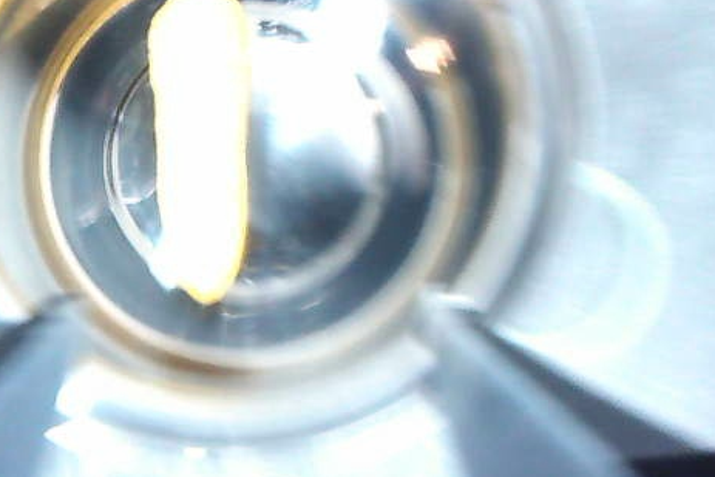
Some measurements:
Query: Robot self-check: advance 7.5 centimetres in gripper direction; still short of the corn at <199, 139>? True or false?
Result: True.
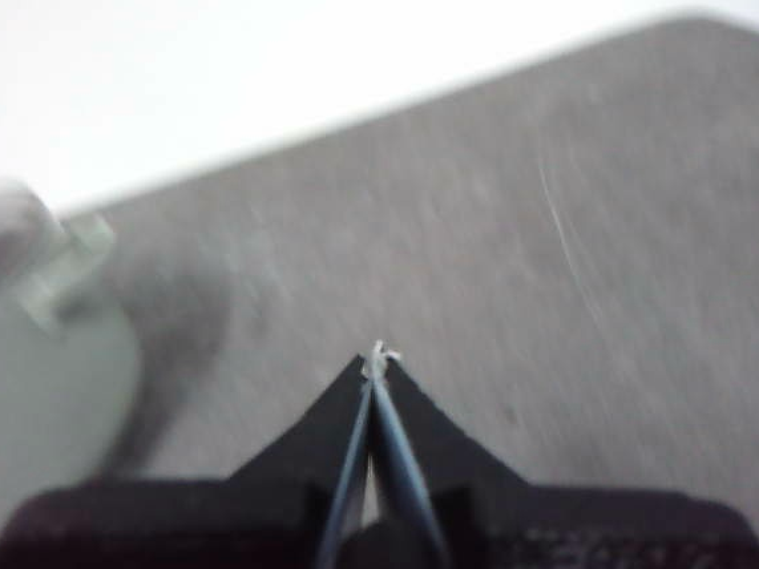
Query: Robot self-check: advance 28 centimetres in gripper direction; still short of the pot at <21, 374>? True or false?
Result: False.
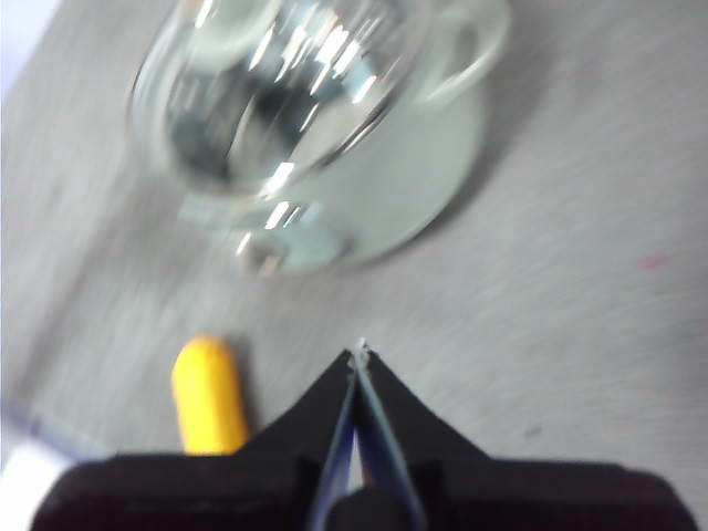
Query: Robot self-check: advance 9.6 centimetres in gripper direction; still short of the pot at <365, 188>? True or false?
Result: True.
